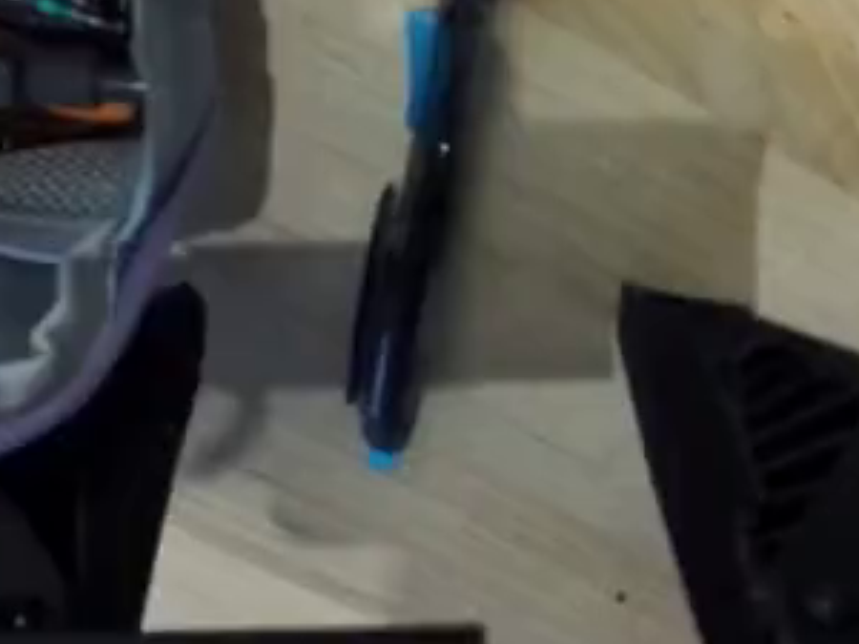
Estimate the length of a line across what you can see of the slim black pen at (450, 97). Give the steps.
Real size ≈ 1.3 cm
Opposite edges: (407, 88), (474, 102)
Apparent size = √((474 - 407)² + (102 - 88)²) = 68 px
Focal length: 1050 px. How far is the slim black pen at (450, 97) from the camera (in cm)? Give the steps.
Depth = focal length · real size / apparent size = 1050 · 1.3 / 68 = 20.1 cm
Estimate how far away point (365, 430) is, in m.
0.216
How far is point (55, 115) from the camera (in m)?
0.173
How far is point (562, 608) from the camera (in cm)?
23.9
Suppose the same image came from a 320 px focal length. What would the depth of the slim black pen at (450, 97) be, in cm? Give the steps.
Depth = focal length · real size / apparent size = 320 · 1.3 / 68 = 6.1 cm
